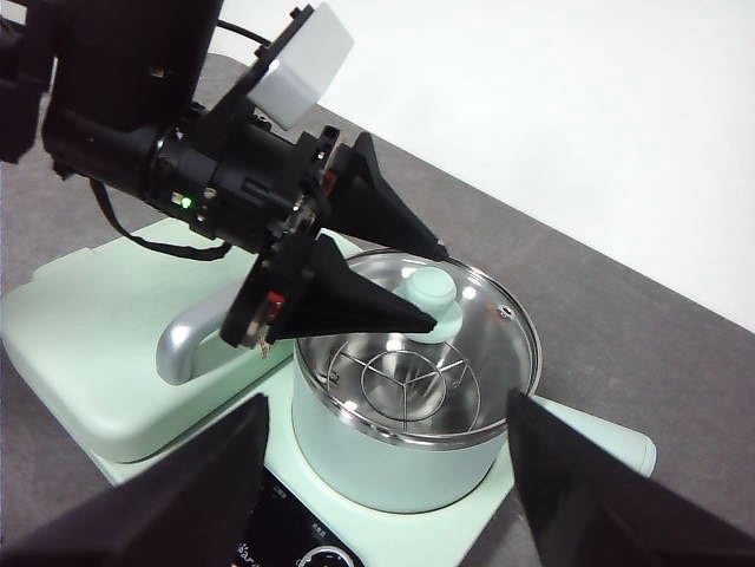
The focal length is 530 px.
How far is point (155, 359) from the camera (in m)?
0.357
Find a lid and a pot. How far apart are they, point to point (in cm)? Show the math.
Lid: pixel (399, 389), depth ≈ 38.2 cm
Pot: pixel (399, 416), depth ≈ 36.3 cm
Gap across the image ≈ 1.5 cm
Depth gap = 38.2 - 36.3 = 1.9 cm
Distance = sqrt(gap across the image^2 + depth gap^2) = sqrt(1.5^2 + 1.9^2) = 2.4 cm
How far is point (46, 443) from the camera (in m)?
0.393
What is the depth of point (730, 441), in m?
0.492
